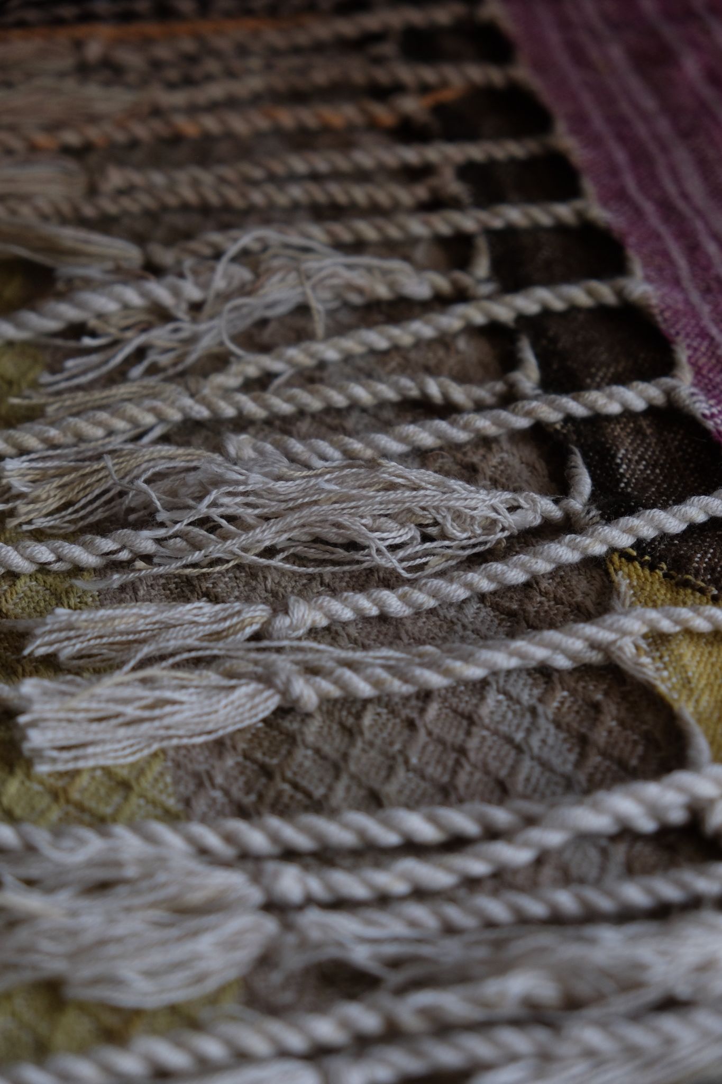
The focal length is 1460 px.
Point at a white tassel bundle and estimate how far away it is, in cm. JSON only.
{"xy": [240, 304], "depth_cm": 23.4}
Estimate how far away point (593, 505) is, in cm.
21.4
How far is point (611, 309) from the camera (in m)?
0.238
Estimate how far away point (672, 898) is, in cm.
18.3
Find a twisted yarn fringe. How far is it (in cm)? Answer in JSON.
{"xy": [326, 165], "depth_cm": 25.9}
